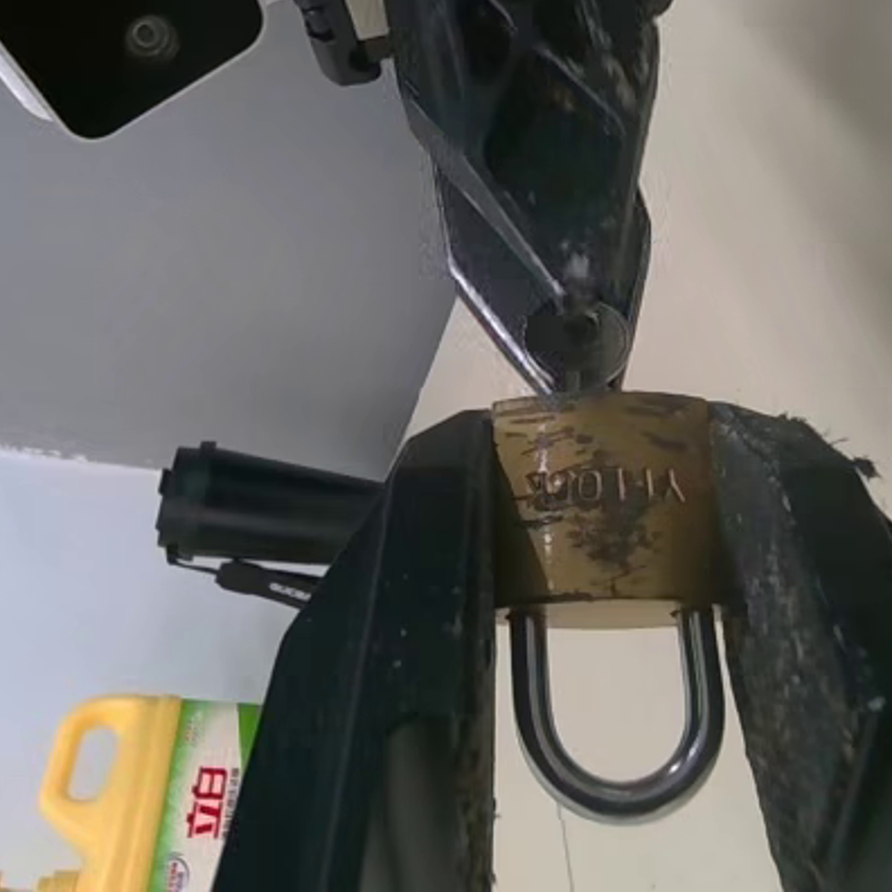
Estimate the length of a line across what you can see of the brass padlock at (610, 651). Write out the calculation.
Physical size ≈ 4.3 cm
Edges: (606, 392), (613, 818)
Size in the image = √((613 − 606)² + (818 − 392)²) = 426 px
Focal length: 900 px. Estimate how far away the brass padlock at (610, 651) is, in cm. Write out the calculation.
Distance from the camera = focal length × physical size / size in the image = 900 × 4.3 / 426 = 9.1 cm
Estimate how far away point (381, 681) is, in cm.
6.1
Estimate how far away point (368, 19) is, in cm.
13.3
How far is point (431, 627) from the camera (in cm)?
6.4
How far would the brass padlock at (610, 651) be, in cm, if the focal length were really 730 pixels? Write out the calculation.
Distance from the camera = focal length × physical size / size in the image = 730 × 4.3 / 426 = 7.4 cm
